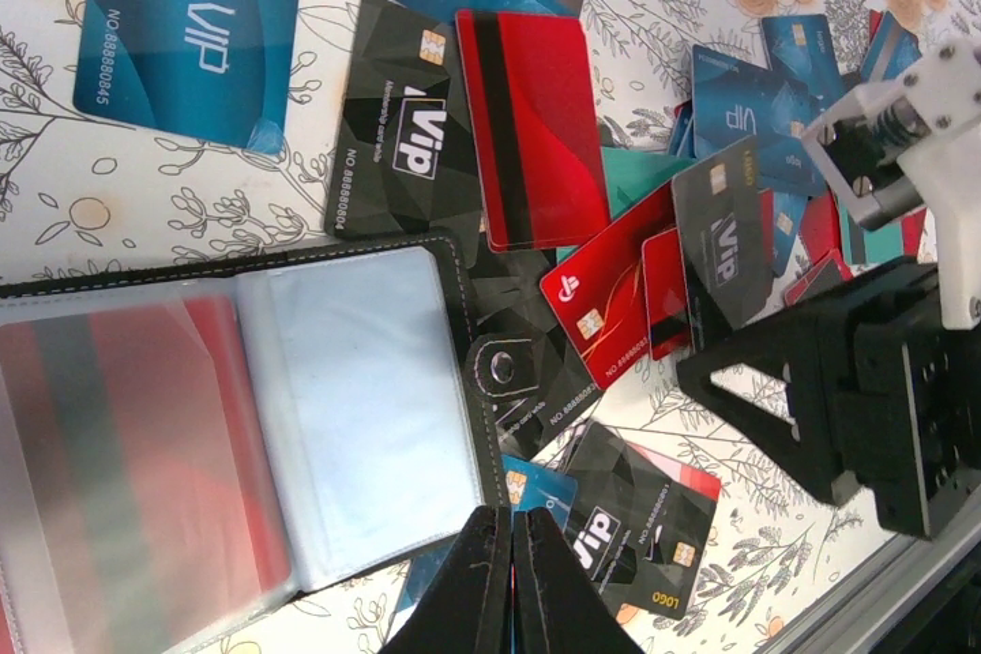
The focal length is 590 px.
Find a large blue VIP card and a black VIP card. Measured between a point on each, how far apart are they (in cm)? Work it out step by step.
Large blue VIP card: pixel (181, 68), depth ≈ 17.0 cm
Black VIP card: pixel (406, 184), depth ≈ 20.1 cm
Difference in the image plane ≈ 6.6 cm
Depth difference = 20.1 - 17.0 = 3.1 cm
Total distance = √(difference in the image plane² + depth difference²) = √(6.6² + 3.1²) = 7.3 cm
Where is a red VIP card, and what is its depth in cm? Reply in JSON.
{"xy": [523, 48], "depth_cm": 22.3}
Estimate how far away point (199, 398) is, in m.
0.154
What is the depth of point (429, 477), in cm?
19.2
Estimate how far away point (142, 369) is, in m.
0.146
